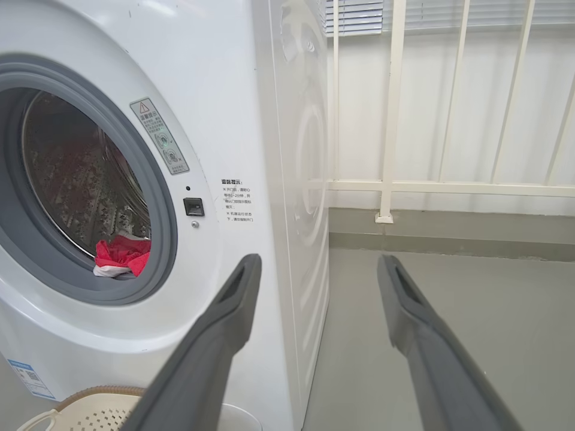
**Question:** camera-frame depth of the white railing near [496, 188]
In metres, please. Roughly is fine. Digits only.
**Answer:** 1.11

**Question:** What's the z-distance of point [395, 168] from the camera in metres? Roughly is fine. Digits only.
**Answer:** 1.31

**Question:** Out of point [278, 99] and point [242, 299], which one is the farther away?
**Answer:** point [278, 99]

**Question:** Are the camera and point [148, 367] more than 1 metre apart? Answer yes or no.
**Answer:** No.

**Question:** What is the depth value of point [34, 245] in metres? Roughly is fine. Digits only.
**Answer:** 0.50

